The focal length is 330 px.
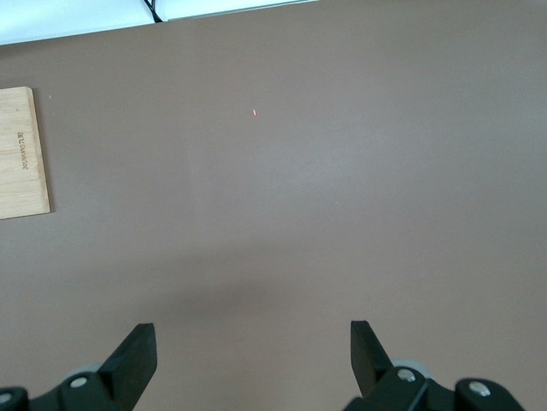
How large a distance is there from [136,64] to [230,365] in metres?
0.599

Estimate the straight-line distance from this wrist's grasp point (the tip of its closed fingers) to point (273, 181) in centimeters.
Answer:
47.3

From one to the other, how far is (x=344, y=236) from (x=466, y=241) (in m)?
0.232

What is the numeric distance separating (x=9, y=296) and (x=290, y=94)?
2.172 ft

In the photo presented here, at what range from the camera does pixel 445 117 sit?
61.8 cm

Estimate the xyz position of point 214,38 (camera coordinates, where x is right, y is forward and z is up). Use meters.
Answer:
(-0.116, 0.618, 0.317)

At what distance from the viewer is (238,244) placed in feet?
2.057

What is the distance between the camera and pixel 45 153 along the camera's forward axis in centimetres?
62.3

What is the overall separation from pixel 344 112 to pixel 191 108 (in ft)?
0.949

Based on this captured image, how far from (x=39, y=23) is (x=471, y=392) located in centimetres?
81.6

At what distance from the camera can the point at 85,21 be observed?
61.2 cm

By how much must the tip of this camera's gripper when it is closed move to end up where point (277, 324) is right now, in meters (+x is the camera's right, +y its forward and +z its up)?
(0.014, 0.466, -0.165)

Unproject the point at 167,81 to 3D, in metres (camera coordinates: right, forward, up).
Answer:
(-0.205, 0.620, 0.236)

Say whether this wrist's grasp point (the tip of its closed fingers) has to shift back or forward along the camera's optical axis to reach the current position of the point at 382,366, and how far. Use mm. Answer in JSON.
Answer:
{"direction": "back", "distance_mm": 50}

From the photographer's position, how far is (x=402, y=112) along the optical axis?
619 mm

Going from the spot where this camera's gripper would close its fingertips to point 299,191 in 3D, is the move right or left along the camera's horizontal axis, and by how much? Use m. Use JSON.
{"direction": "right", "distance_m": 0.056}

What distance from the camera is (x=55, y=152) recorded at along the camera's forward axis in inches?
24.58

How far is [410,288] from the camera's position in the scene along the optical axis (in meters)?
0.627

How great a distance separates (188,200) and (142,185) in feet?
0.304

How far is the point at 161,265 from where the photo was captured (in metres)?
0.629

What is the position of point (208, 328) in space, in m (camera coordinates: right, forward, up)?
(-0.128, 0.631, -0.232)

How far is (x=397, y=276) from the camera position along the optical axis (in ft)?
2.055
